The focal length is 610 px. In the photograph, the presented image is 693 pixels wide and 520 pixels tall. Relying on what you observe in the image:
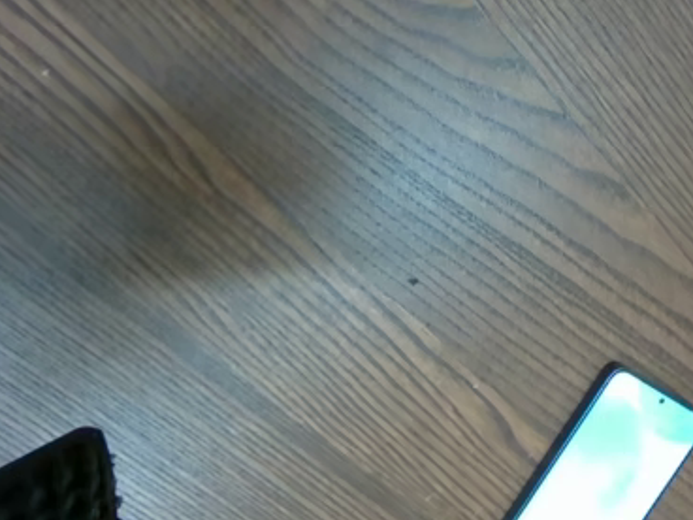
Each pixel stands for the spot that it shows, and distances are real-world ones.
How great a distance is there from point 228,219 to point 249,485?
0.129m

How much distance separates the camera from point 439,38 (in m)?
0.262

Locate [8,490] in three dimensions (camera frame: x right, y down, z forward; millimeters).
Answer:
(-41, 28, 80)

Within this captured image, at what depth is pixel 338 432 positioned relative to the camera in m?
0.301

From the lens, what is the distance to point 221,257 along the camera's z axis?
272mm

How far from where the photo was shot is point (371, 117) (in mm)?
267

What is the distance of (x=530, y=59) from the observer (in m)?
0.270

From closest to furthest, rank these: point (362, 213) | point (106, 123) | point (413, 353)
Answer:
point (106, 123)
point (362, 213)
point (413, 353)

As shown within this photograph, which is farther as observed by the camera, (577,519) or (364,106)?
(577,519)

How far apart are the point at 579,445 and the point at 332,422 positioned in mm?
136

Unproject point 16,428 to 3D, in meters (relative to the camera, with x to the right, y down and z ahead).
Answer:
(-0.140, 0.072, 0.278)

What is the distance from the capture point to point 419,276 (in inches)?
11.32

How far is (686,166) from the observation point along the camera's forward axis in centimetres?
29.5

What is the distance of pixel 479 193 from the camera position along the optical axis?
0.925ft

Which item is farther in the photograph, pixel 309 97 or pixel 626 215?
pixel 626 215

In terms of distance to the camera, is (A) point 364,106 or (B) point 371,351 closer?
(A) point 364,106

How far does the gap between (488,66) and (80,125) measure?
0.172m

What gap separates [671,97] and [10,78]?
29.0cm

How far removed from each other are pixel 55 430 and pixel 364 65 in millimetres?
207

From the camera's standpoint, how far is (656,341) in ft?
1.040

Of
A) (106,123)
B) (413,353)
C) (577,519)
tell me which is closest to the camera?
(106,123)

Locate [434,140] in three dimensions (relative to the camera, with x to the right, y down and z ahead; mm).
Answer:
(40, -54, 273)

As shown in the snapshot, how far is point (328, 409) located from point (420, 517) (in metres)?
0.082
